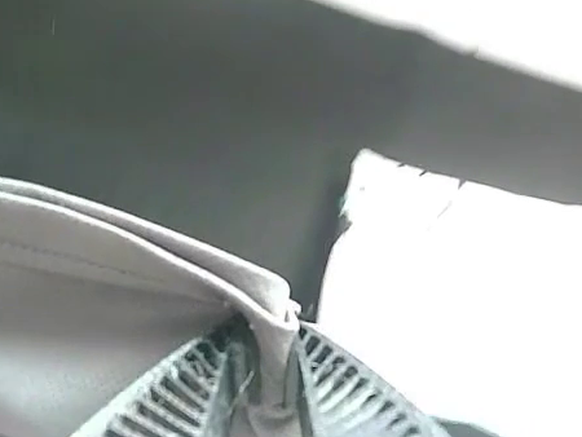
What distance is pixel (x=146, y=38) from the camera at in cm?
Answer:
41.0 centimeters
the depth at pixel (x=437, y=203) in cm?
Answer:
39.7 centimeters
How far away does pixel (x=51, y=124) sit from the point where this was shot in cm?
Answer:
37.4 centimeters
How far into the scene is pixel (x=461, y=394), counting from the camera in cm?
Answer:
35.0 centimeters
